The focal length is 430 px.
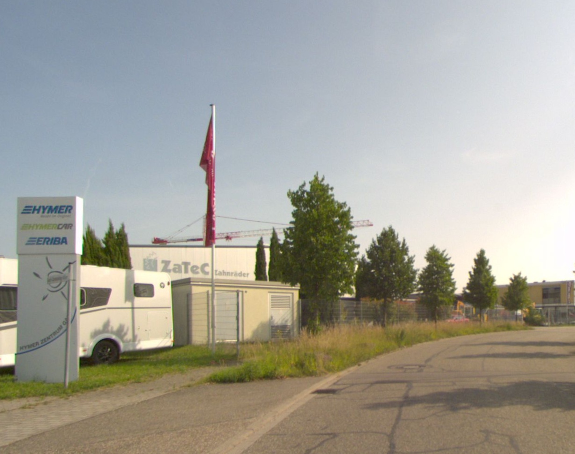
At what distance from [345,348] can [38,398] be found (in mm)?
6973

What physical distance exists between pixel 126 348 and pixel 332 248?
663cm

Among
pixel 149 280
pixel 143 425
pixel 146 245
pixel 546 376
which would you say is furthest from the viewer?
pixel 146 245

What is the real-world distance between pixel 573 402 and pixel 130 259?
18.0 metres

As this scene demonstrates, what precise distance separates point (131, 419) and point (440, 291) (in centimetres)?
2119

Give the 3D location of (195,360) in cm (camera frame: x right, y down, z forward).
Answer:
(-275, 426, 1433)

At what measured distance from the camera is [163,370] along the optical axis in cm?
1186

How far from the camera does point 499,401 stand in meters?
6.73

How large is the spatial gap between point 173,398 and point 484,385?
6.45m

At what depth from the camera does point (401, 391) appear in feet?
26.9

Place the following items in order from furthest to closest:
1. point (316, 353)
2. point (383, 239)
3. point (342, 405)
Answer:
point (383, 239) > point (316, 353) > point (342, 405)

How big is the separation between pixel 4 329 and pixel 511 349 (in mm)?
16296

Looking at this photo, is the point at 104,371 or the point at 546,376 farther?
the point at 104,371

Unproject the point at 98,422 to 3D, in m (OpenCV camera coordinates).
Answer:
(-2.70, 2.93, 6.95)

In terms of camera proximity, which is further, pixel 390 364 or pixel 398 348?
pixel 398 348

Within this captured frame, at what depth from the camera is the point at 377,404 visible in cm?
719

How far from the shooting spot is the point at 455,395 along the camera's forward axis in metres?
7.56

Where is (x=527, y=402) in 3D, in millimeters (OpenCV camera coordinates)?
(4254, 3069, 6477)

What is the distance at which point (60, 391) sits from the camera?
29.3 ft

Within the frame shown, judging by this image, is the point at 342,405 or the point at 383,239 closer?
the point at 342,405

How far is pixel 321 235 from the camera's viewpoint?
13.6 m

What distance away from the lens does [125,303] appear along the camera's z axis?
46.0ft

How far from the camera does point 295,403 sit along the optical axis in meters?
7.77
